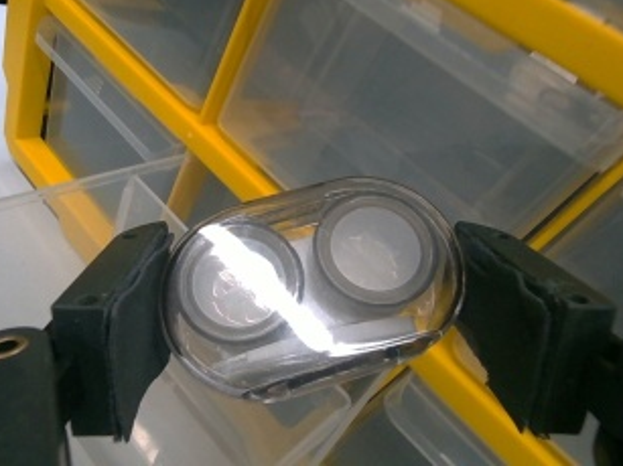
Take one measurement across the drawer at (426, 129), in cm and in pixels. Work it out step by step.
True size ~ 10.9 cm
Edges: (261, 32), (555, 205)
Size in the image = sqrt((555 - 261)**2 + (205 - 32)**2) = 341 px
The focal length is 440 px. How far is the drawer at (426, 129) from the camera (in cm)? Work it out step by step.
Distance = focal length * true size / size in the image = 440 * 10.9 / 341 = 14.1 cm
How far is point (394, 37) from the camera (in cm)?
13.0
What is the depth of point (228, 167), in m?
0.177
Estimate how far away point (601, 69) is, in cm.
10.0
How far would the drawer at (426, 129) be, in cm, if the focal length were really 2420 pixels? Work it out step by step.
Distance = focal length * true size / size in the image = 2420 * 10.9 / 341 = 77.4 cm
